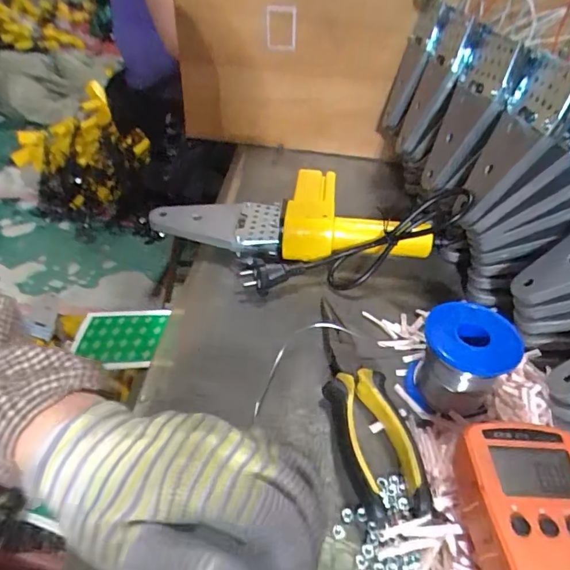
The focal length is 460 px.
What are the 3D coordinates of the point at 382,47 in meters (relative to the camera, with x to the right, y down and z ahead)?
(0.115, -0.278, 0.536)

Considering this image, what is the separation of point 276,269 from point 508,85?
0.232 metres

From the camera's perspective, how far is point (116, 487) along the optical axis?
193 millimetres

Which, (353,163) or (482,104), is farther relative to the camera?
(353,163)

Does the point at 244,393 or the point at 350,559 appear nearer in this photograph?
the point at 350,559

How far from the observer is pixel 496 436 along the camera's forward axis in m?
0.251

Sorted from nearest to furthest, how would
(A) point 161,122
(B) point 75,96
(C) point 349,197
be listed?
1. (C) point 349,197
2. (A) point 161,122
3. (B) point 75,96

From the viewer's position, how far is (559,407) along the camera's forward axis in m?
0.303

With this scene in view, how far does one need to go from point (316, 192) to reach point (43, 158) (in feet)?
7.196

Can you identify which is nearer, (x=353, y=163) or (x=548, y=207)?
(x=548, y=207)

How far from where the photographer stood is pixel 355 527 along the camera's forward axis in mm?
271

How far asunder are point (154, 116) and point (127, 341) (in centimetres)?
90.0

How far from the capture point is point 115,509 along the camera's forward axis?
0.190m

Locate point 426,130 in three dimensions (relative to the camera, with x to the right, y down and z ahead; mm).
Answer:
(139, -152, 450)

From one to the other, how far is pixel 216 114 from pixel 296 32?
0.577ft

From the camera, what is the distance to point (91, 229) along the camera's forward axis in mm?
1971

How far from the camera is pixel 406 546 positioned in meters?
0.258

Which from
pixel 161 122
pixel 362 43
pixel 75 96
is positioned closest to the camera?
pixel 362 43

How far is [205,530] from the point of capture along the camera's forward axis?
19.2cm

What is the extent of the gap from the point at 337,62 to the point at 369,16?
0.182m

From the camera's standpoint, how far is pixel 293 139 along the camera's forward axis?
67.7cm

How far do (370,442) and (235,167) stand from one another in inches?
14.71

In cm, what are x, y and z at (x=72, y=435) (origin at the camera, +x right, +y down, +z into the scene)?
(-10.3, 7.3, 22.2)
